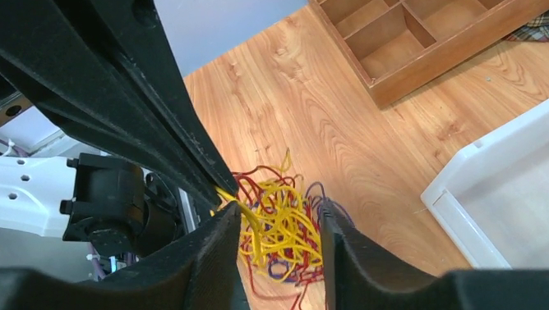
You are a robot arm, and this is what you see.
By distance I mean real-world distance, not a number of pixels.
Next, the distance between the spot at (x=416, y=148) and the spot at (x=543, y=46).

Looks like 0.189 m.

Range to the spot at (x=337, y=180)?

Depth: 0.408 m.

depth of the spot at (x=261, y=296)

Somewhere near 0.377 m.

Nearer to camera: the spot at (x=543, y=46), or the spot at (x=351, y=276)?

The spot at (x=351, y=276) is in front.

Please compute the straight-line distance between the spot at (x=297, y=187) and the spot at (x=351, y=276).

I'd say 0.351 m.

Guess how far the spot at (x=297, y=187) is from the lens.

0.424 m from the camera.

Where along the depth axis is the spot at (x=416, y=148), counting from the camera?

Roughly 0.388 m.

